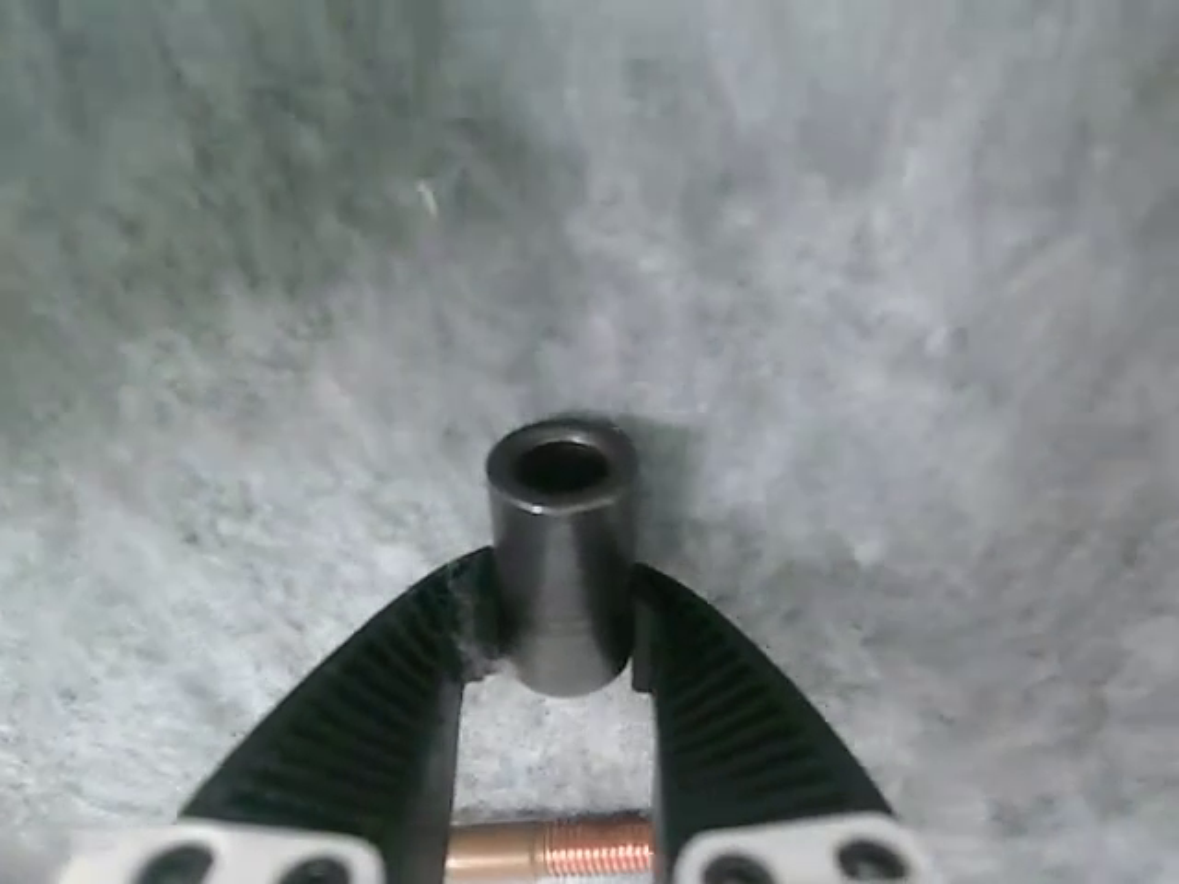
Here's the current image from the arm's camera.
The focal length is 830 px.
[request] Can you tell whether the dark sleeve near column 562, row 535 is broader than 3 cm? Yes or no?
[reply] No
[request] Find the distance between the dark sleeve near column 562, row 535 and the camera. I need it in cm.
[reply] I'd estimate 10 cm.
